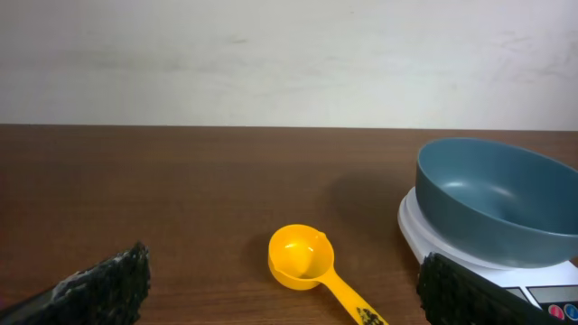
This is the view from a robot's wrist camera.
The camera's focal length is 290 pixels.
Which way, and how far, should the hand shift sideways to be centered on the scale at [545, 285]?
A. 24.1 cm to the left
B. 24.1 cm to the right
B.
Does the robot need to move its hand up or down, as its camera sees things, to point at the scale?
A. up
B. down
B.
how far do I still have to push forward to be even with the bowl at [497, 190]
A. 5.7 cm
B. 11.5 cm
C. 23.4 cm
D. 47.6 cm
C.
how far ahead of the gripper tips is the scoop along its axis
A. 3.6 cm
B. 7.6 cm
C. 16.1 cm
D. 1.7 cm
C.
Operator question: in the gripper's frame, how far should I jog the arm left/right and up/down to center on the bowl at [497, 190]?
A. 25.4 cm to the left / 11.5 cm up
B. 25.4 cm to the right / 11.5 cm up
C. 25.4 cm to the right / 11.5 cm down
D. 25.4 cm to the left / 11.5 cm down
C.
